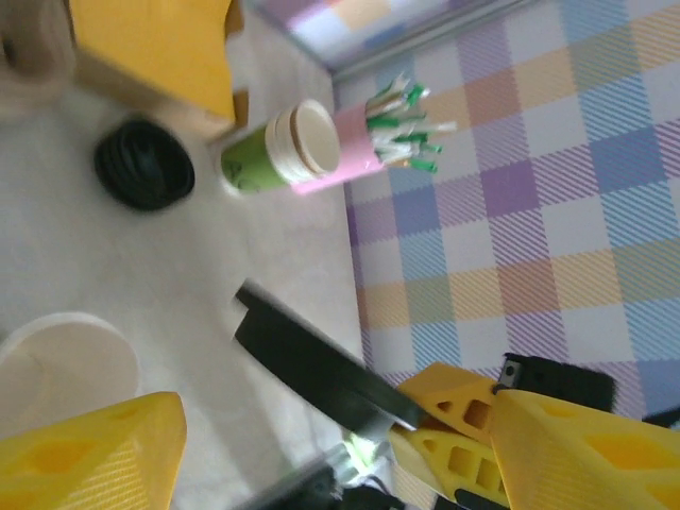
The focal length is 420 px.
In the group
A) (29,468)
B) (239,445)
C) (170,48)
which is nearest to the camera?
(29,468)

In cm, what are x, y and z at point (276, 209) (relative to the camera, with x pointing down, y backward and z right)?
(-7.0, -63.2, -8.6)

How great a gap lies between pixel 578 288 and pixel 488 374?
0.209 m

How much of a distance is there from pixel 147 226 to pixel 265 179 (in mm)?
147

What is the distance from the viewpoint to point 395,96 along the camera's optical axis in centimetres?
55.4

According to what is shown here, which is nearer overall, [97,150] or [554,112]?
[97,150]

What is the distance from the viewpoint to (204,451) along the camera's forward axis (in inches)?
17.50

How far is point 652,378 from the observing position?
2.025ft

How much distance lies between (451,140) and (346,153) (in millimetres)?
294

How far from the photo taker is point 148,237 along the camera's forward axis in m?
0.431

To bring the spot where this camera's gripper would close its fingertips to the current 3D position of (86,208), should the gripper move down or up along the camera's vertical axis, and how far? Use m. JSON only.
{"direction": "up", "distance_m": 0.079}

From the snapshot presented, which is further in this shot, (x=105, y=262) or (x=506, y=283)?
(x=506, y=283)

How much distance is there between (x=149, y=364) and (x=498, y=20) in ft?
2.667

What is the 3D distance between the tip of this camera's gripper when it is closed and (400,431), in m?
0.088

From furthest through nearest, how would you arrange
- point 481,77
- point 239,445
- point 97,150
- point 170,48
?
point 481,77, point 239,445, point 170,48, point 97,150

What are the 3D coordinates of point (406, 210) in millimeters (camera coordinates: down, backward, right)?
(-91, -834, 144)

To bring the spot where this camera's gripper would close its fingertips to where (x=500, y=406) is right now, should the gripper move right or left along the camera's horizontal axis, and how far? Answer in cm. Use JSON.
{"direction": "right", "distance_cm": 3.5}

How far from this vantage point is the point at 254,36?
660mm

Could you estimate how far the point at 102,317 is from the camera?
376 mm

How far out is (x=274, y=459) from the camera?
0.534m

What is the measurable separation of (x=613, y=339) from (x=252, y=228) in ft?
1.896

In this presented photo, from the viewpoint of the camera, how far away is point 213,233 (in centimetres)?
51.1

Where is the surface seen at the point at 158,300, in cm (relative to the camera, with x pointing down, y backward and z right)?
(4.5, -43.0, -18.1)

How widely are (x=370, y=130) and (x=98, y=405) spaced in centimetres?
45.9

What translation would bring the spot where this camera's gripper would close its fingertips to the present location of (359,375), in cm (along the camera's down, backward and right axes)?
(0.8, -5.9, 0.9)

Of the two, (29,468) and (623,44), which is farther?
(623,44)

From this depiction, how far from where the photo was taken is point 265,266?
58.4 cm
